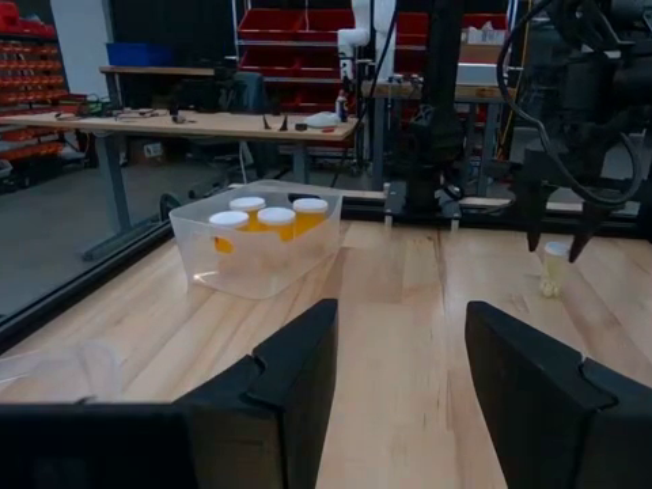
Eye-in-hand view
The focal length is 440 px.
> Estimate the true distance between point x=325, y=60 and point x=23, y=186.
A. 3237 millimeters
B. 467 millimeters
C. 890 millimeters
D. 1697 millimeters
A
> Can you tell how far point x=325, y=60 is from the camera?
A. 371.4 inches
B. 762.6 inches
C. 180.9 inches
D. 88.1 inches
C
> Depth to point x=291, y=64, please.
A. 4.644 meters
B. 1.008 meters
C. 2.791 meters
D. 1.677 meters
A
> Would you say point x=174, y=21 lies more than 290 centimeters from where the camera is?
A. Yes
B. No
A
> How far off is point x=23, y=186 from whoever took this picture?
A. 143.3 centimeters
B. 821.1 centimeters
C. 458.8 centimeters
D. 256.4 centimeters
C
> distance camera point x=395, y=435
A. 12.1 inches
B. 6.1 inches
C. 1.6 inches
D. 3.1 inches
A
